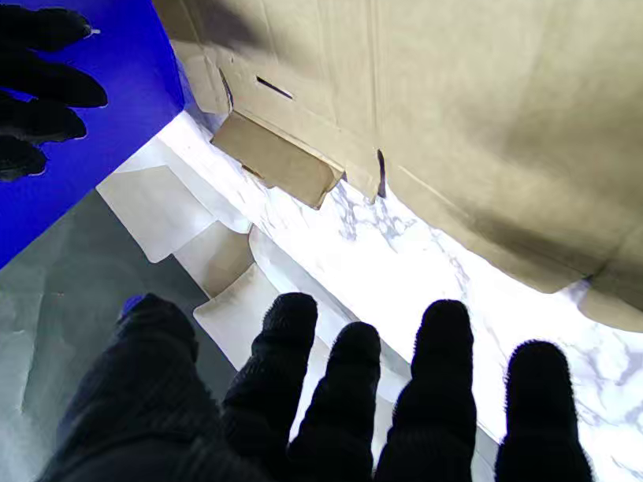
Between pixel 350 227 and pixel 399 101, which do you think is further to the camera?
pixel 350 227

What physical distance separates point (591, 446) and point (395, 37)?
10.07 inches

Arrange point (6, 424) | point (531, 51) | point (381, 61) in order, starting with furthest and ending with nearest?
point (6, 424) > point (381, 61) > point (531, 51)

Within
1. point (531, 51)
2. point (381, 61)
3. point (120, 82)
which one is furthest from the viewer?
point (120, 82)

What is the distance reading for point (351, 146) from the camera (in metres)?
0.227

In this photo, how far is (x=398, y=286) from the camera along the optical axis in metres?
0.319

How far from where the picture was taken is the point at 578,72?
11.2 cm

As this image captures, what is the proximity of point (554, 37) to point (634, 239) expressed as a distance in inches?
2.63

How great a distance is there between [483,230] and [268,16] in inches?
5.44

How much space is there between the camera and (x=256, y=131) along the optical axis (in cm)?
28.3

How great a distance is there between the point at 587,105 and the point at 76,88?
0.246 metres

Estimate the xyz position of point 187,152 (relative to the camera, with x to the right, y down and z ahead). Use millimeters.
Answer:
(-174, -114, 555)

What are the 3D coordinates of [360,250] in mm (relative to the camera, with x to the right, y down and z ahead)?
(29, 8, 327)

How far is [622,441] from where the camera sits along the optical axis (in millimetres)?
224

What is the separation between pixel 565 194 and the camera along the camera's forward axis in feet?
0.468

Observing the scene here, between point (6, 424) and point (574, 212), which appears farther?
point (6, 424)

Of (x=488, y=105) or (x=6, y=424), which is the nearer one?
(x=488, y=105)

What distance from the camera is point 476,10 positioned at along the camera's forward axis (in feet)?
0.398

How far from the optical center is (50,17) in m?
0.233

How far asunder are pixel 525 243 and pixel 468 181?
3.4cm

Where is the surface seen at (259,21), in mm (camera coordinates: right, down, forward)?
(-30, -106, 210)

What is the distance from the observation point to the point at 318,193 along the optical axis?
25.1 cm

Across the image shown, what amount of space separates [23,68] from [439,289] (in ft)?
0.870
